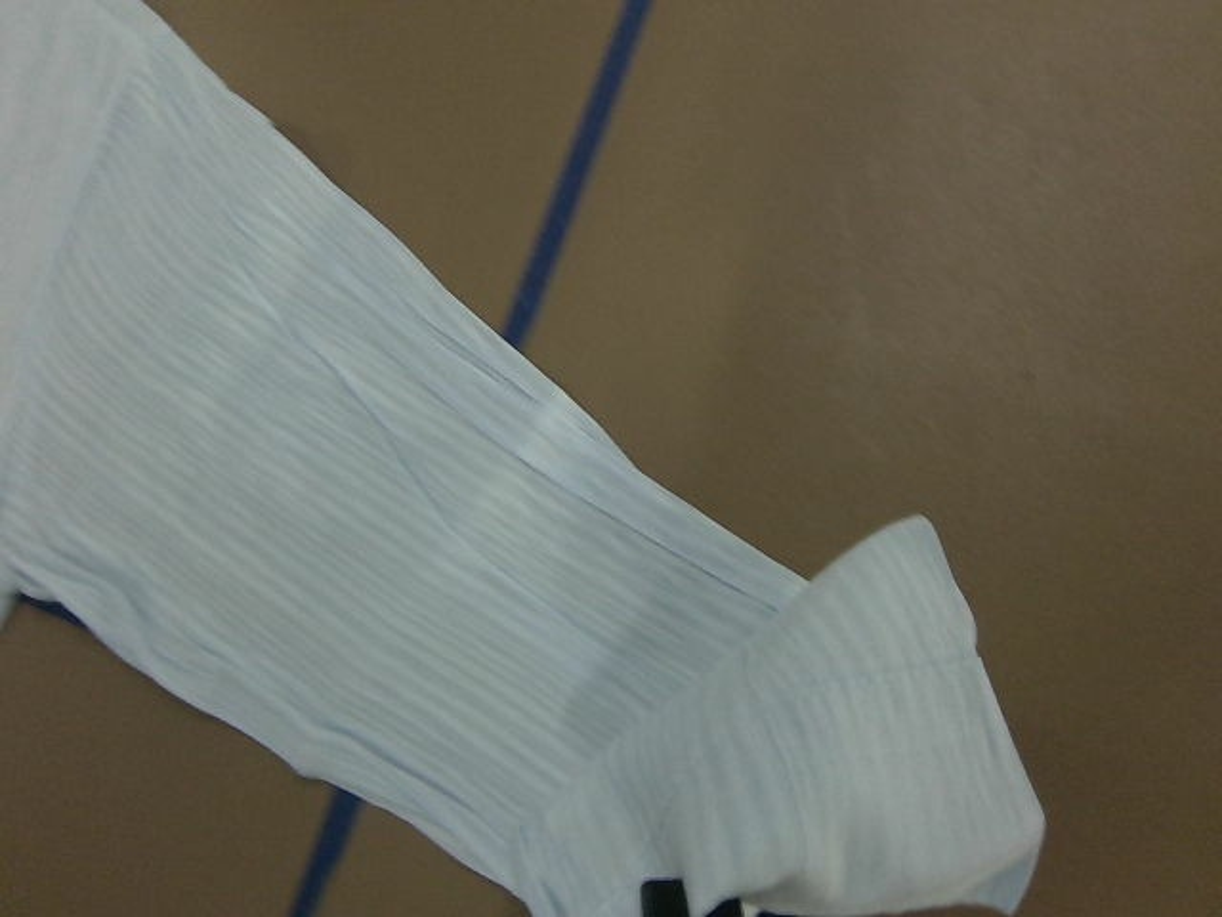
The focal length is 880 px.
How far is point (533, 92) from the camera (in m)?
0.329
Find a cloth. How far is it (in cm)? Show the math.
Pixel: (298, 488)
Edge pixels: (298, 771), (553, 383)
Size in pixels = √((553 − 298)² + (771 − 383)²) = 464 px
True size ≈ 15.1 cm
Depth = focal length × true size / size in pixels = 880 × 15.1 / 464 = 28.6 cm
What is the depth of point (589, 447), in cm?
29.0
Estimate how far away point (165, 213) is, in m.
0.330
